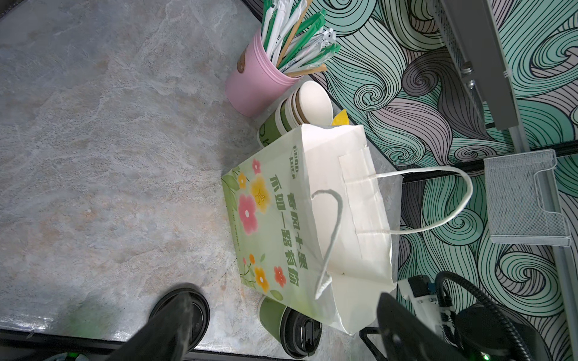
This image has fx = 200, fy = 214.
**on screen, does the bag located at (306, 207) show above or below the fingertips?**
The bag located at (306, 207) appears above the fingertips in the 2D image.

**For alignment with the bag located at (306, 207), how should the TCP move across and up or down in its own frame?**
Go 2.2 cm to the right and 2.7 cm down.

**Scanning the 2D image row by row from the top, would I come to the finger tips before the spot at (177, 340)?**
Yes.

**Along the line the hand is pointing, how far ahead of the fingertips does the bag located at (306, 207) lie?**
Around 11.6 cm forward.

